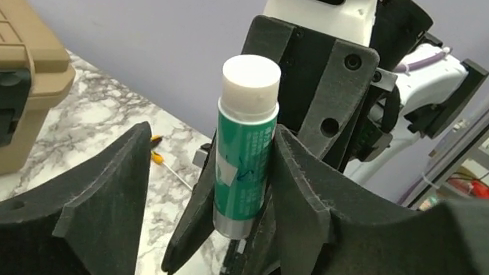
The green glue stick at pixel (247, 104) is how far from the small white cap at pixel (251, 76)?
0.009 metres.

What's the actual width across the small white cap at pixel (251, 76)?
0.017 metres.

